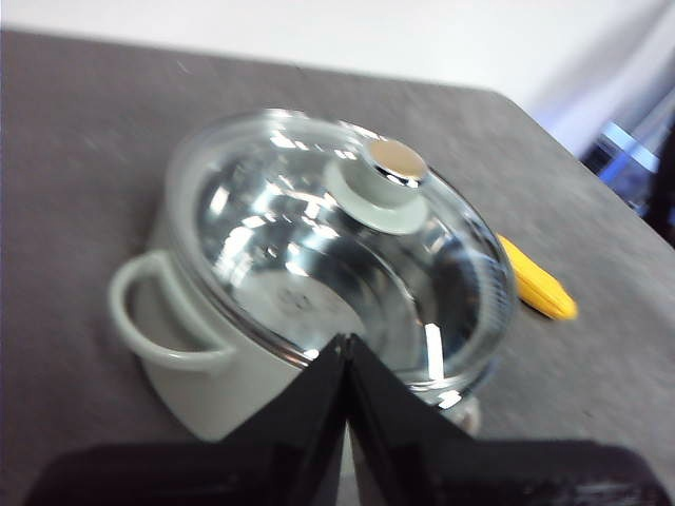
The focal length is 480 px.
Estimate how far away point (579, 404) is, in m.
0.491
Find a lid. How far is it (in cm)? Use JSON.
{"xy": [312, 227], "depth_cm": 40.8}
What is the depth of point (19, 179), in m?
0.411
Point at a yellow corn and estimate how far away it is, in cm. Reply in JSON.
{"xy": [540, 290], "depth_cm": 54.6}
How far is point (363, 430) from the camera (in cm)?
9.5
